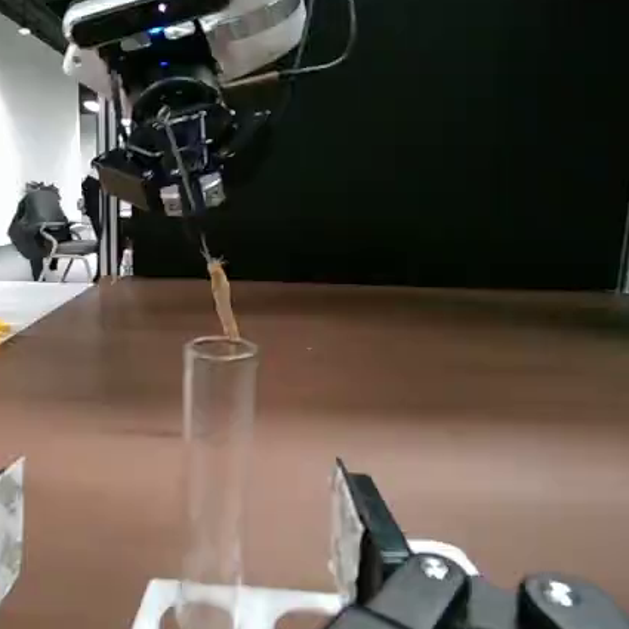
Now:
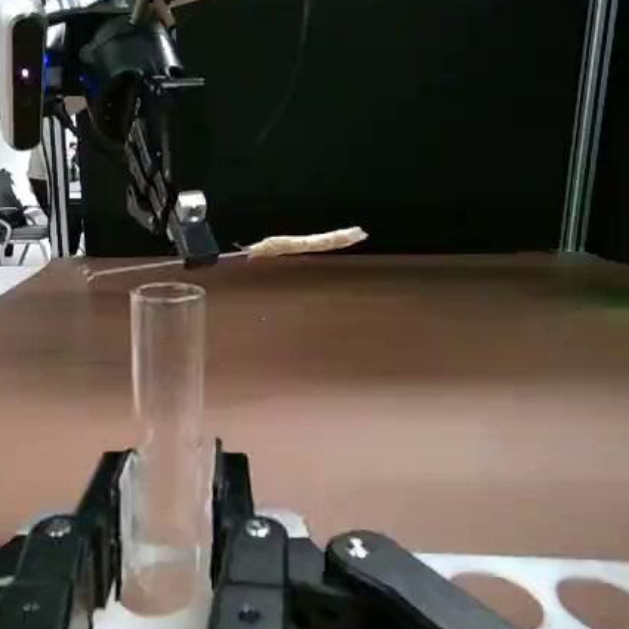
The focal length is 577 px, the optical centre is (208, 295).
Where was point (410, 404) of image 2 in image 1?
[461, 445]
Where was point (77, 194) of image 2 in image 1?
[127, 213]
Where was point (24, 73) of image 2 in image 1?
moved
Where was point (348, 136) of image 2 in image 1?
[399, 168]
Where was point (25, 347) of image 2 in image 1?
[77, 364]
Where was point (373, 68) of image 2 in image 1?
[427, 102]
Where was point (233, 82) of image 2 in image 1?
[286, 111]
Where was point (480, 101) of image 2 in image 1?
[536, 137]
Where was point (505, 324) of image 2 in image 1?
[559, 367]
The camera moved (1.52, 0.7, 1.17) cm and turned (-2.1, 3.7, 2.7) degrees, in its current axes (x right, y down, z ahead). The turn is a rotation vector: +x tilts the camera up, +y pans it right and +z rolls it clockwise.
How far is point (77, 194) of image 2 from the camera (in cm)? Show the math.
In image 1: (127, 213)
Lens distortion: small
Corrected for the turn = (127, 213) rotated by (2.1, -3.7, -2.7) degrees = (84, 195)
Disparity in x = 84 − 77 = 7 px, too small to triangulate
Estimated depth ≈ 129.7 cm
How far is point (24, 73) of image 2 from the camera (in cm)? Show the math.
In image 1: it moved, so can't triangulate
Estimated depth ≈ 37.0 cm
